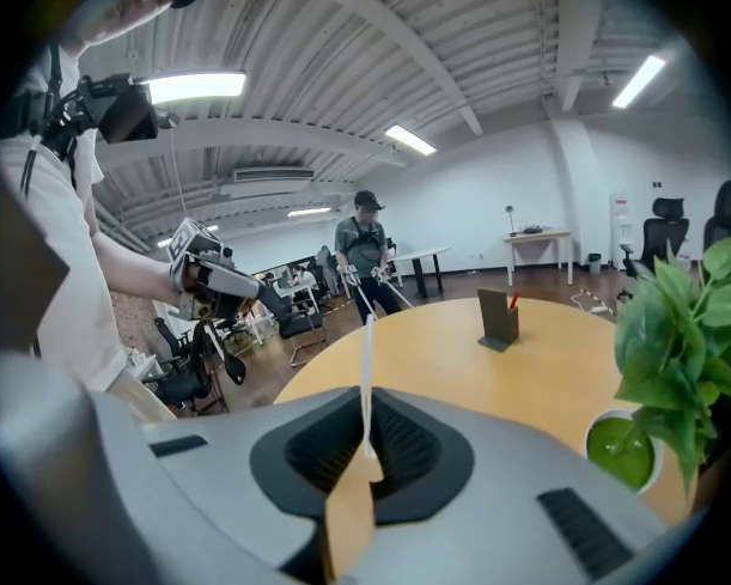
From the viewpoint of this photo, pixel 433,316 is 0.70 m away.
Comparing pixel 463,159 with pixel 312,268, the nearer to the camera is pixel 463,159.
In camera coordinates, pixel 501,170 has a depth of 2.44 m.
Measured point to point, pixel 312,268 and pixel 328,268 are 0.79 m apart.
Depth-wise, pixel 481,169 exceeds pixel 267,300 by 0.64 m.
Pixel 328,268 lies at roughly 4.86 m from the camera.
